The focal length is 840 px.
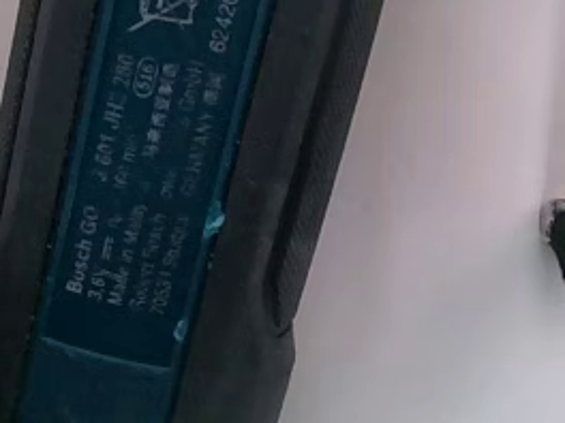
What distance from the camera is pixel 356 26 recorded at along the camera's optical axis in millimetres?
79

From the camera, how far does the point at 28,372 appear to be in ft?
0.26

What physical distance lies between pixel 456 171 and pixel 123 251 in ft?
0.17

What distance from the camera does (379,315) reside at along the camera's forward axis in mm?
114

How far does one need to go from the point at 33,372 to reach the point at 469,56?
65 mm

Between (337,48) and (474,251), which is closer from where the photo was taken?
(337,48)

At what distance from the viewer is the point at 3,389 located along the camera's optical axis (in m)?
0.08

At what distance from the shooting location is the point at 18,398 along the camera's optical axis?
0.261ft

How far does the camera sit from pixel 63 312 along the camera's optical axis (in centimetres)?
7.6

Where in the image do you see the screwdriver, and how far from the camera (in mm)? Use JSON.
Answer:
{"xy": [182, 101], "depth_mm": 75}

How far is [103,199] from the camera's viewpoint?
0.245 feet

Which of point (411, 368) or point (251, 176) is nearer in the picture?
point (251, 176)

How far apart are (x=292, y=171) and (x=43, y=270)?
0.081ft

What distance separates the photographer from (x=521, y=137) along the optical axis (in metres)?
0.11

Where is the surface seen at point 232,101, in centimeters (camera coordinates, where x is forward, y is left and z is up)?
(7.5, 0.5, 1.0)

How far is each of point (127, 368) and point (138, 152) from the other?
2.0 centimetres

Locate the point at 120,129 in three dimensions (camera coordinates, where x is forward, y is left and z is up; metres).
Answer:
(0.075, 0.015, 0.007)

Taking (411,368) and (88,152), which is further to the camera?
(411,368)
